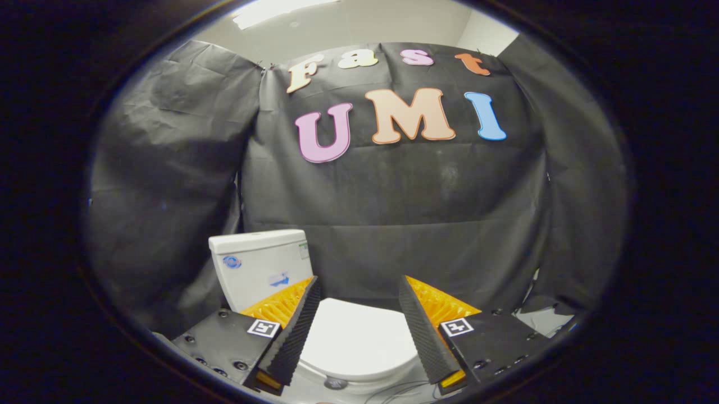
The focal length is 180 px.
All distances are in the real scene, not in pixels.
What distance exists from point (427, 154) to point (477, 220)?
36.6 cm

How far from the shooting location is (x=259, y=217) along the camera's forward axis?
2.673 feet

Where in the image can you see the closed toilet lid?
[359,342]

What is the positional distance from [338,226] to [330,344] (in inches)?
20.75

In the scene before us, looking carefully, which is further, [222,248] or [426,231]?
[426,231]

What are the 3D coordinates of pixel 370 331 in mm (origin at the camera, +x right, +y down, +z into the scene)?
(18, 367, 381)

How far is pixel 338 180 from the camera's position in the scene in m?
0.756

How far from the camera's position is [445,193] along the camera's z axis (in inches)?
25.94

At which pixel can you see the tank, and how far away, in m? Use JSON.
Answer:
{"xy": [259, 266], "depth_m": 0.446}

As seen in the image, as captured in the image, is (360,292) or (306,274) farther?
(360,292)

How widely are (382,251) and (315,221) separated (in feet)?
1.056

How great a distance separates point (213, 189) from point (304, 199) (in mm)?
457

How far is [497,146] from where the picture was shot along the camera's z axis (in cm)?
58.0

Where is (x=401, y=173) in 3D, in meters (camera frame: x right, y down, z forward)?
(0.148, -0.159, 0.690)

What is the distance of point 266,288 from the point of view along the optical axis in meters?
0.453

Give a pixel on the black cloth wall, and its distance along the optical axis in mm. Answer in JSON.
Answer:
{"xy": [393, 196], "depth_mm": 707}

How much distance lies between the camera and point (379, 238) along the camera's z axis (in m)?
0.724

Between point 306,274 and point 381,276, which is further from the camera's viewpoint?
point 381,276

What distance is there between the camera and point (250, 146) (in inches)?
32.28

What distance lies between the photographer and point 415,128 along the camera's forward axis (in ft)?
2.125
